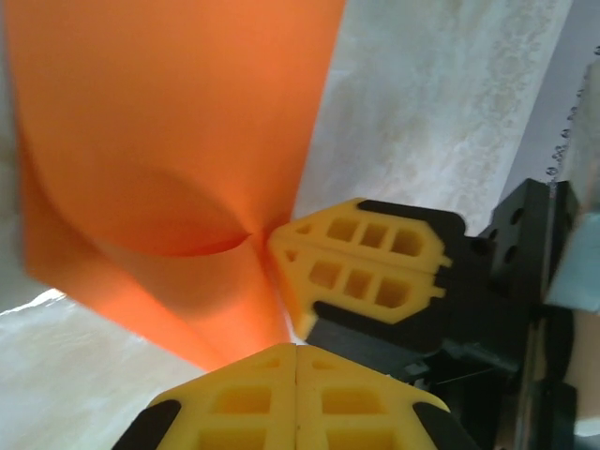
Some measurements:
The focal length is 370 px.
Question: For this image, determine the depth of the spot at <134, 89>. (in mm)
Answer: 88 mm

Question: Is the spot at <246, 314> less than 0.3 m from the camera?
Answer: yes

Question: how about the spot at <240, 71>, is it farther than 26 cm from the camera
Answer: no

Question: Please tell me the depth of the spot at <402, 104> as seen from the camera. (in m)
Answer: 0.199 m

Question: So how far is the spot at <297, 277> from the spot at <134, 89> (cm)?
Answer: 7.2 cm

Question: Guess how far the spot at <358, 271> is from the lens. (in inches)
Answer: 4.7 in

